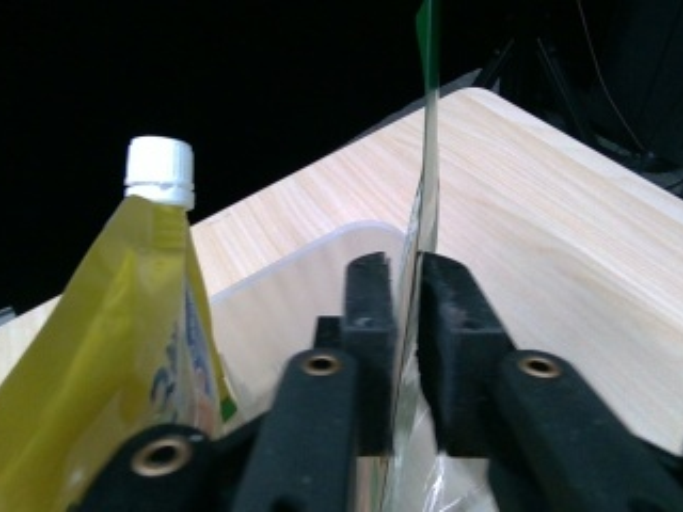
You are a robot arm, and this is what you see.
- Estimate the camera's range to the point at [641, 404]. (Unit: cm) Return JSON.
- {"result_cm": 25.8}
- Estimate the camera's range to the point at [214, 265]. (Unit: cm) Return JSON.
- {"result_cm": 38.2}
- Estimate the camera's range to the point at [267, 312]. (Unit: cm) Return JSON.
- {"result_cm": 26.3}
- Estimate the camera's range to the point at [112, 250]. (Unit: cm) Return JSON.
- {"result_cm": 11.8}
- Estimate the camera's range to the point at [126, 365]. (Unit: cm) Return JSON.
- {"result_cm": 9.5}
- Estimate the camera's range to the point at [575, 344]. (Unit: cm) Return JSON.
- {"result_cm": 28.7}
